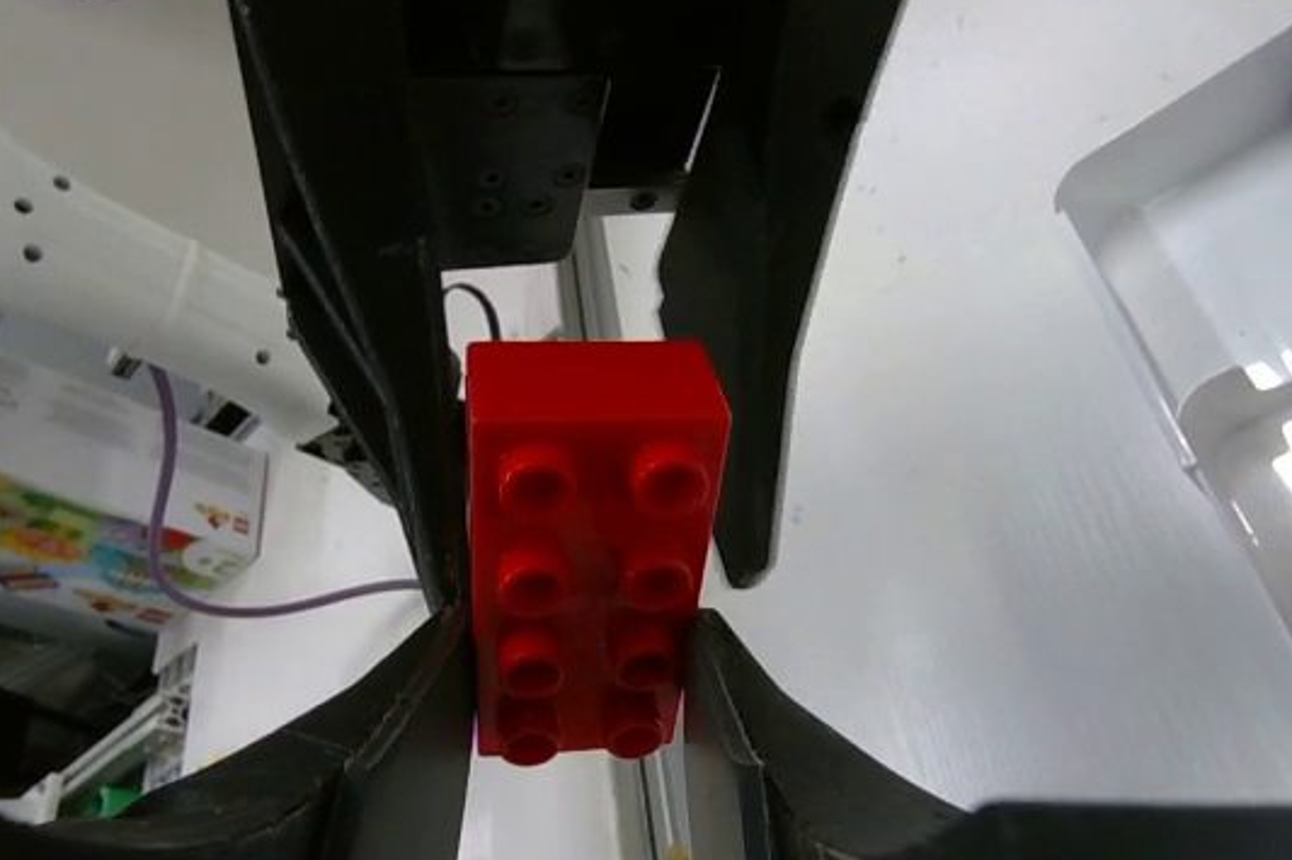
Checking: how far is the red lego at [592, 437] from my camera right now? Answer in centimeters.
11.3

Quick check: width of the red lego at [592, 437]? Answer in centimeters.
3.0

